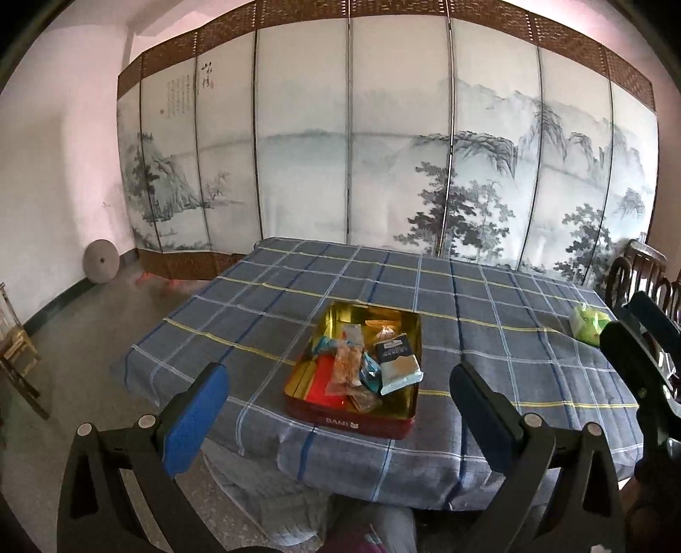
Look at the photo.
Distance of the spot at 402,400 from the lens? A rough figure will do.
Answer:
~363 mm.
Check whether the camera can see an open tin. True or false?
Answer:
True.
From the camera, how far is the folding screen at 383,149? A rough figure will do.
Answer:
~1116 mm.
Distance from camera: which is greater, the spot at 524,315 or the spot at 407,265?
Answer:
The spot at 407,265.
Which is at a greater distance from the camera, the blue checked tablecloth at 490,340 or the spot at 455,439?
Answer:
The blue checked tablecloth at 490,340.
